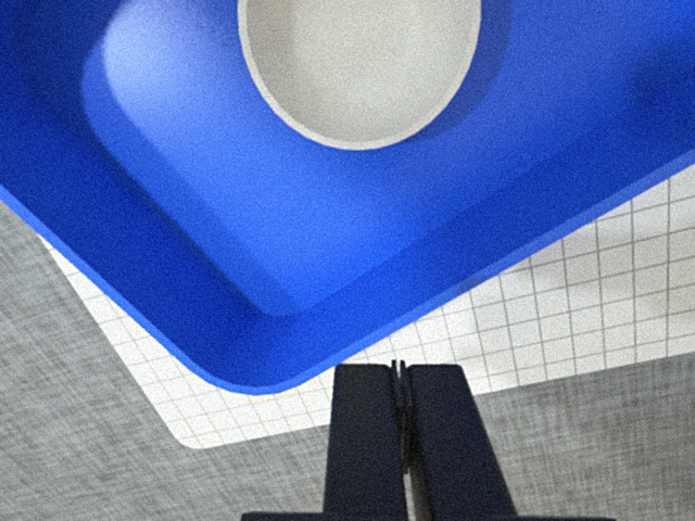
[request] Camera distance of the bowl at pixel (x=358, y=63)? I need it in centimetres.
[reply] 17.0 centimetres
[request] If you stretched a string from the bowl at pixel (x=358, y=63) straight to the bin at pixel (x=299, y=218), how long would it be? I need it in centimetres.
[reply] 7.7 centimetres
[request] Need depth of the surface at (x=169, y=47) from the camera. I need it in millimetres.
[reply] 174 millimetres
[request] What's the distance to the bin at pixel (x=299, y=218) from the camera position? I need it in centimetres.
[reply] 20.5 centimetres
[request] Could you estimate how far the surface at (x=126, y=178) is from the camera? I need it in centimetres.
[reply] 20.0 centimetres
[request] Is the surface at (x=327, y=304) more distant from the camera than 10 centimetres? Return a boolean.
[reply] True
